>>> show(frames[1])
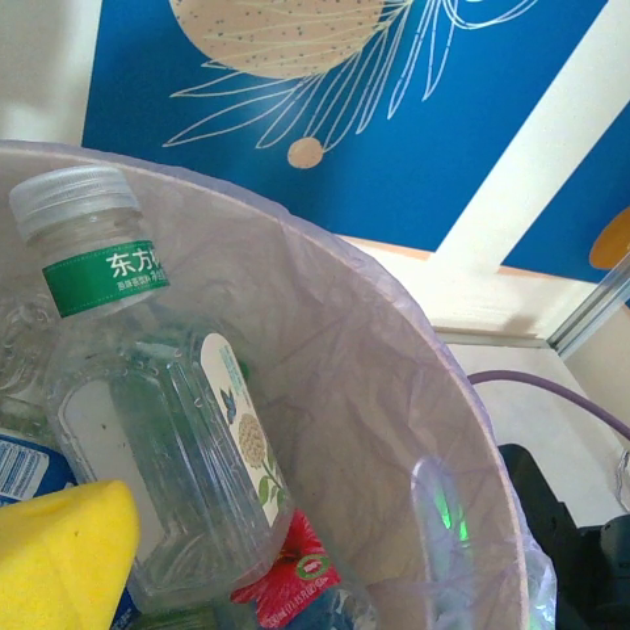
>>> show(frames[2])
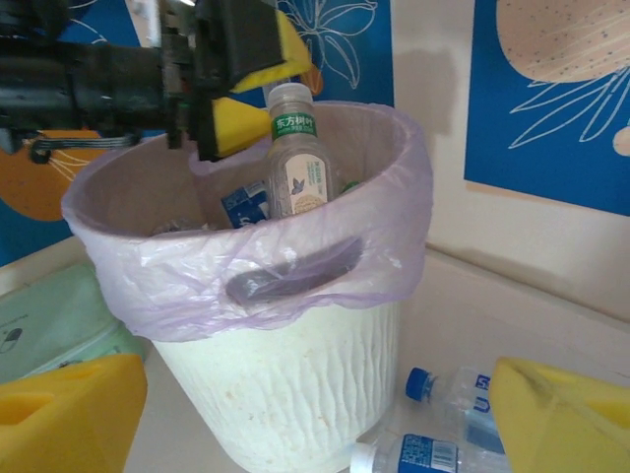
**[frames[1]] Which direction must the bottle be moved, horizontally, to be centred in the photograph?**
right

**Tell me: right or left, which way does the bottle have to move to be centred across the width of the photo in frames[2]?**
left

